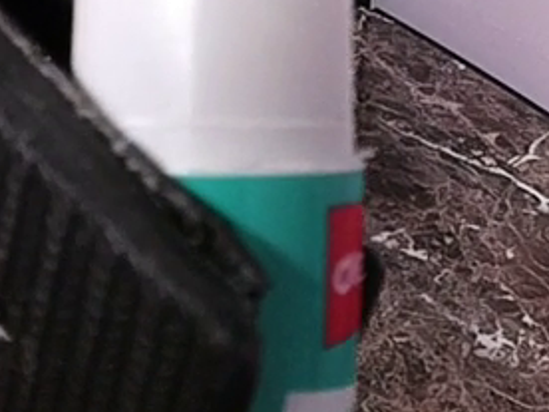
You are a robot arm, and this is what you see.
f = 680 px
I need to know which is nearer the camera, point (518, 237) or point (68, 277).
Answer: Point (68, 277).
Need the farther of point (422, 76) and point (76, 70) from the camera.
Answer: Point (422, 76).
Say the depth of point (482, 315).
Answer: 44.9 cm.
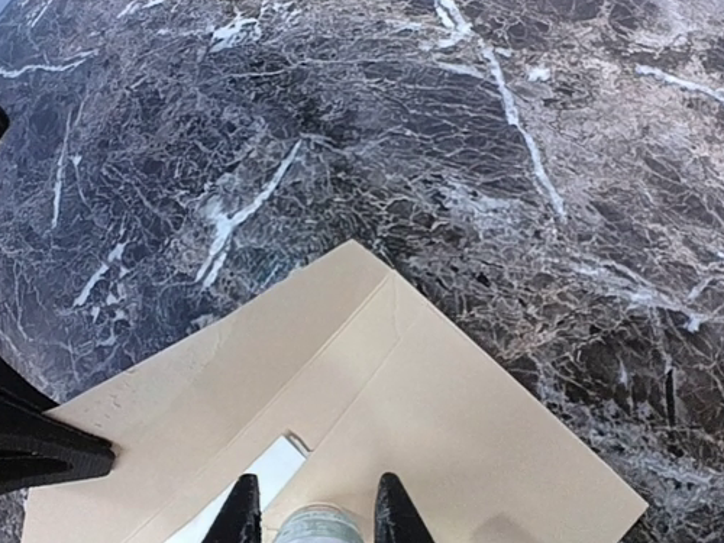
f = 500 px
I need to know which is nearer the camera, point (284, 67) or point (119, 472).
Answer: Point (119, 472).
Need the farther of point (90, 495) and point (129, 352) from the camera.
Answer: Point (129, 352).
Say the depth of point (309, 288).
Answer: 16.8 cm.
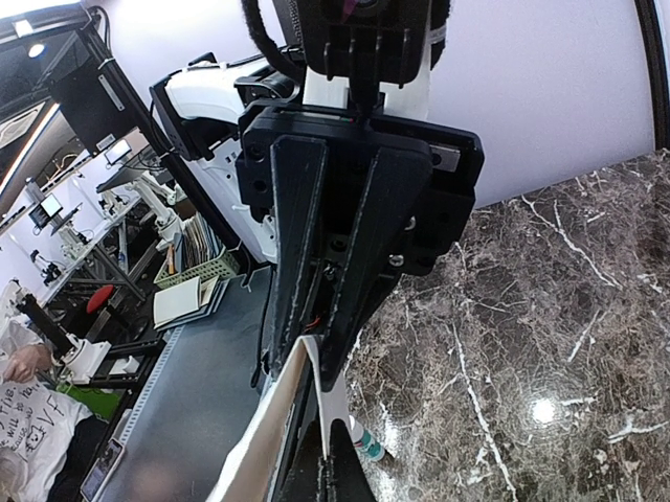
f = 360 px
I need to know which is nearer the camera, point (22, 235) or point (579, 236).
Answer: Point (579, 236).
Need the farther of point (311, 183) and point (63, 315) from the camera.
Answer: Point (63, 315).
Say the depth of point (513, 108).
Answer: 54.6 cm.
